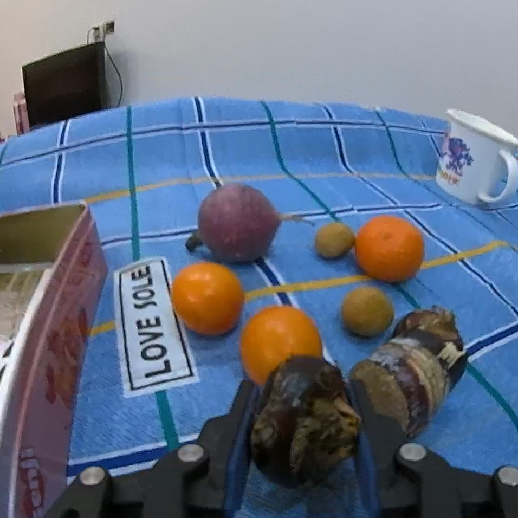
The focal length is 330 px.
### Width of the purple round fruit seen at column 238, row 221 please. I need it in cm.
Maybe 4.6 cm.

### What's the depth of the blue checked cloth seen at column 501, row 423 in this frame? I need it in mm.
Roughly 142 mm.

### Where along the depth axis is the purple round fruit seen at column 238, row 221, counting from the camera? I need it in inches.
Approximately 7.0 in.

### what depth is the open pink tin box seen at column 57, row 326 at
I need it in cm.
The depth is 11.7 cm.

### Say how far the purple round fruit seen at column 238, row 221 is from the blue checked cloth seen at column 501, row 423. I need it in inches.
Straight line: 7.1 in.

